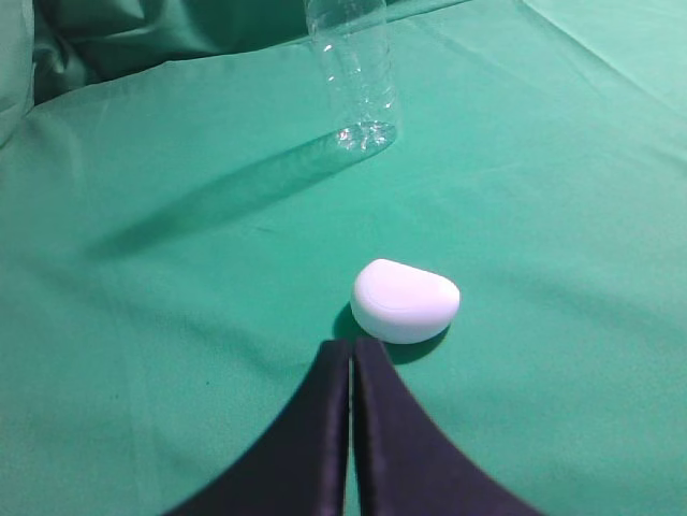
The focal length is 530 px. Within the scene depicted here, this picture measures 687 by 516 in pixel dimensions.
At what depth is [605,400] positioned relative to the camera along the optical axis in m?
0.243

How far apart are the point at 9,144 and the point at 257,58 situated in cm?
26.9

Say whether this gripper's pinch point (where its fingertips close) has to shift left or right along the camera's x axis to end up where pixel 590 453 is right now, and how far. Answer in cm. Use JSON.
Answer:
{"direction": "right", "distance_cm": 10.4}

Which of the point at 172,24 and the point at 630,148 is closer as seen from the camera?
the point at 630,148

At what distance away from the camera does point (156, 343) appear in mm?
325

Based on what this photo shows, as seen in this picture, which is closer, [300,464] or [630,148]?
[300,464]

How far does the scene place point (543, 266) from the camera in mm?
300

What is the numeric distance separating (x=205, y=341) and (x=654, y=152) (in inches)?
12.27

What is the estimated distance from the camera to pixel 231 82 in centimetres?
55.5

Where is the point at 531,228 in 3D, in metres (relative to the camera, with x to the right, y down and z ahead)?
(0.114, -0.007, 0.322)

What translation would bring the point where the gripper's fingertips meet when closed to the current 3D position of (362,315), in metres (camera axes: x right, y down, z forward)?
(0.008, 0.008, 0.158)

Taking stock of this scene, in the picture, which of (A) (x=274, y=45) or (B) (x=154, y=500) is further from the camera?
(A) (x=274, y=45)

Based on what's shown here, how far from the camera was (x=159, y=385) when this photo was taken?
30.3 centimetres

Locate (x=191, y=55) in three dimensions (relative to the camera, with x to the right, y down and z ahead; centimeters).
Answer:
(-17.4, -21.1, 60.7)

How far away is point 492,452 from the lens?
0.239 meters

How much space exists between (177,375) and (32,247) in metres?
0.199

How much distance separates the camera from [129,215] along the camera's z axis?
0.426 m

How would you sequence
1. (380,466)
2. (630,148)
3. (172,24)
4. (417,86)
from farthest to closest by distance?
(172,24), (417,86), (630,148), (380,466)

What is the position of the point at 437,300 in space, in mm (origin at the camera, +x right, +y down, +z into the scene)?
(47, 30, 267)

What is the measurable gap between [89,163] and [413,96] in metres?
0.304

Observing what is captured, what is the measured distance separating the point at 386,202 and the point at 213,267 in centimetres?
12.8

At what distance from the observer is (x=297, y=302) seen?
32.2 centimetres

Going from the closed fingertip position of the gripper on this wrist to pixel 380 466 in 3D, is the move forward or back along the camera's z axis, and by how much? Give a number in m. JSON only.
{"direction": "back", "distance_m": 0.050}

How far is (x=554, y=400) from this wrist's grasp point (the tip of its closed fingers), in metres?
0.166

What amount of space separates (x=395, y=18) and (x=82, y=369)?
18.19 inches

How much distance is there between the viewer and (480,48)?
49.9 centimetres

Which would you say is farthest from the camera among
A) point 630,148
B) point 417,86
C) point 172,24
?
point 172,24
